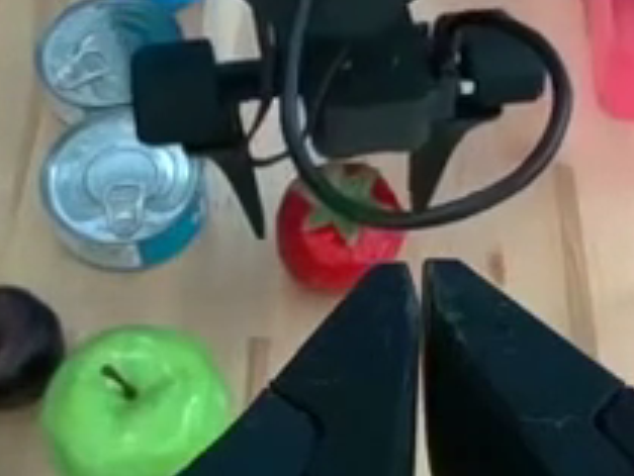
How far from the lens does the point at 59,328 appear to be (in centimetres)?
47.2

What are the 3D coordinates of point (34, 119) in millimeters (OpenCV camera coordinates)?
(-164, -70, 575)

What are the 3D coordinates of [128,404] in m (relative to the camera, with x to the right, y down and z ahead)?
(-0.077, 0.068, 0.415)

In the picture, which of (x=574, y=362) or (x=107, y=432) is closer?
(x=574, y=362)

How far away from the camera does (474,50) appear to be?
1.446ft

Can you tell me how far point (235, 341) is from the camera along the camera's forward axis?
0.503 m

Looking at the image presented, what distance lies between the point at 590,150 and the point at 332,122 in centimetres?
24.5

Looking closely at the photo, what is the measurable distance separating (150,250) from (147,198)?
0.087ft

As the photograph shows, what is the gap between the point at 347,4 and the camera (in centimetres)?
32.9

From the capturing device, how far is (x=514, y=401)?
0.248 ft

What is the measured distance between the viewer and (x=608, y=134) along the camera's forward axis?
0.568 m

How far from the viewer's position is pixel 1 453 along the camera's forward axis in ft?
1.557

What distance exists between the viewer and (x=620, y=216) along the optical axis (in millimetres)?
538

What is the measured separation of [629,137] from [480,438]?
51.6cm

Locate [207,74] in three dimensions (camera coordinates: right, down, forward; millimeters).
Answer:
(-47, -72, 427)

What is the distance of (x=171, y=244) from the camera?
51.7 cm

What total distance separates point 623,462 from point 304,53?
0.978 feet

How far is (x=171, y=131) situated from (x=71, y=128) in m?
0.124

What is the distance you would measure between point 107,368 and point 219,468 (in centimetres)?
36.2
